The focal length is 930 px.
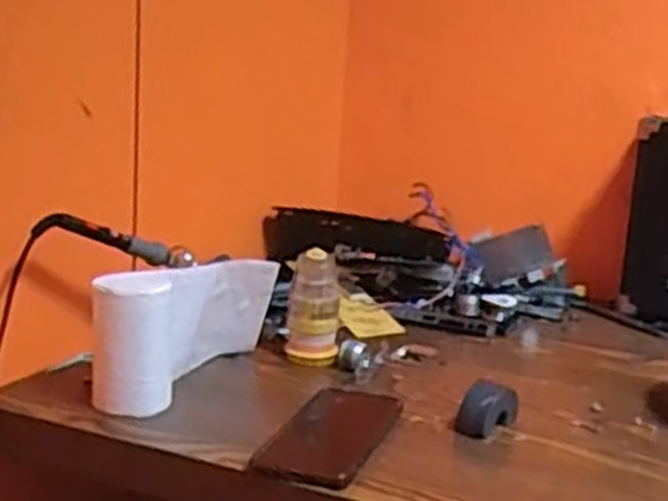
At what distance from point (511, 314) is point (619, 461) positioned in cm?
36.3

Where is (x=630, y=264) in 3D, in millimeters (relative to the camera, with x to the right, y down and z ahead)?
(341, 17, 1054)

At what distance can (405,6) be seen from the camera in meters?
1.161

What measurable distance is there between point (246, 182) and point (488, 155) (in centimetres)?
31.7

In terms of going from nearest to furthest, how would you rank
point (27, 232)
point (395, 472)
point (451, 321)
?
point (395, 472) < point (27, 232) < point (451, 321)

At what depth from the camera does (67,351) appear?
805mm

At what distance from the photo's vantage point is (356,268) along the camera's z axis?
1076mm

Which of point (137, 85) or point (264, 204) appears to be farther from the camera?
point (264, 204)

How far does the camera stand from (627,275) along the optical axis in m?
1.056

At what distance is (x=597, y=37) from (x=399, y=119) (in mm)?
263

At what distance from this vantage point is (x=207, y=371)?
836 mm

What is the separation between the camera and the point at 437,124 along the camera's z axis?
1177mm

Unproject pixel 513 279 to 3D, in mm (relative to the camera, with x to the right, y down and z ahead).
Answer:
(212, 34, 1090)

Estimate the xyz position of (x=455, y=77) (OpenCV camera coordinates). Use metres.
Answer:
(0.154, -0.218, 1.162)

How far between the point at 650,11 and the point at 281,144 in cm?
46.3

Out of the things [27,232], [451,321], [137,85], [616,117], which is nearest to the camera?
[27,232]

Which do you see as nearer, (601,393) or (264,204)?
(601,393)

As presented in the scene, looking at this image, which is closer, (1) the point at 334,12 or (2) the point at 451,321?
(2) the point at 451,321

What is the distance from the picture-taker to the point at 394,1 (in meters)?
1.163

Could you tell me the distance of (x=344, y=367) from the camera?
85.2 cm

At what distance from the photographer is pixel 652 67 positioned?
1084 mm

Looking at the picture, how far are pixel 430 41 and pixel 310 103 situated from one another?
0.563ft

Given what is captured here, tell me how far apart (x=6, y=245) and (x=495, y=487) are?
1.385 feet
